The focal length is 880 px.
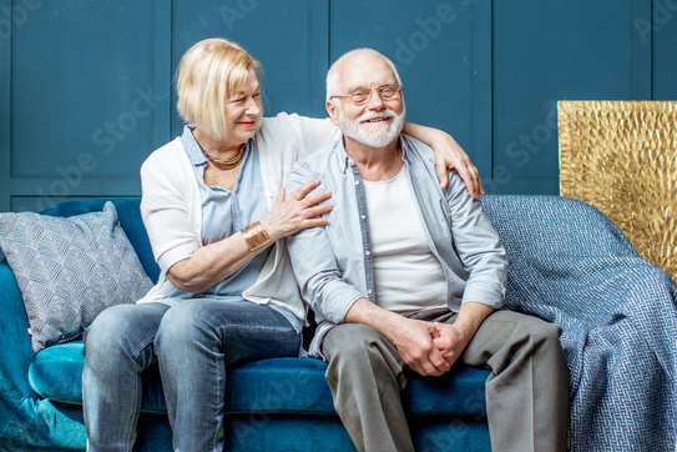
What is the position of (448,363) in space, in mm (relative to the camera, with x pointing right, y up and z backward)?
(259, -324, -2082)

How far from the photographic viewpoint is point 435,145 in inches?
96.6

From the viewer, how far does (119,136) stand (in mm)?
3593

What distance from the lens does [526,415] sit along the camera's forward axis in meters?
2.01

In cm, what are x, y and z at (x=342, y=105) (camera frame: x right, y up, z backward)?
(1, 32, -233)

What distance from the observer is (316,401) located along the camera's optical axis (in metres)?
2.16

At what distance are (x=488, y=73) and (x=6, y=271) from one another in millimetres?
2028

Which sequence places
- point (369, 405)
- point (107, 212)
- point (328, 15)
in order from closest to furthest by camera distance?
1. point (369, 405)
2. point (107, 212)
3. point (328, 15)

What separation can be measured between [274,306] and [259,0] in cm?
167

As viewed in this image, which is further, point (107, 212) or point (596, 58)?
point (596, 58)

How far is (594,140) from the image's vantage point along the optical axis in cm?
355

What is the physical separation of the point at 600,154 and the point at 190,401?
2149 millimetres

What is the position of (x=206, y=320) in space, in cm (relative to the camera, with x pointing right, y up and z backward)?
(-31, -22, -212)

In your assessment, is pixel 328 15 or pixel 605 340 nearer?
pixel 605 340

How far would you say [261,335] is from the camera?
7.31 feet

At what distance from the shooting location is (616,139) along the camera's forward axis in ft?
11.6

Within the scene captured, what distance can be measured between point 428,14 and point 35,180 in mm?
1723

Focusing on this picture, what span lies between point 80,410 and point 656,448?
141cm

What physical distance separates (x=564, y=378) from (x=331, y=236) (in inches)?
27.2

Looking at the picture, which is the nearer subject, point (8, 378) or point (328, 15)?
point (8, 378)

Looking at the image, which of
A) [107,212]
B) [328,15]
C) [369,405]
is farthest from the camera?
[328,15]

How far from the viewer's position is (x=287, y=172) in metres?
2.48

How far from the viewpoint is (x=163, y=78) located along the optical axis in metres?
3.59
